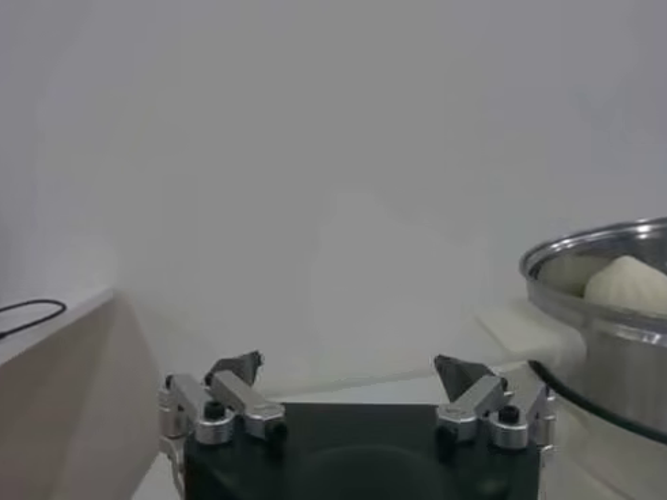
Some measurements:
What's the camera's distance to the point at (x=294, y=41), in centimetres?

60.2 cm.

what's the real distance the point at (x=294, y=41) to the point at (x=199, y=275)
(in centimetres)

35.4 cm.

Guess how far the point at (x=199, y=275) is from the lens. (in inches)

25.8 in.

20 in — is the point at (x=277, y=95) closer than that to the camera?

No.

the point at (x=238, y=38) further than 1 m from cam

No.

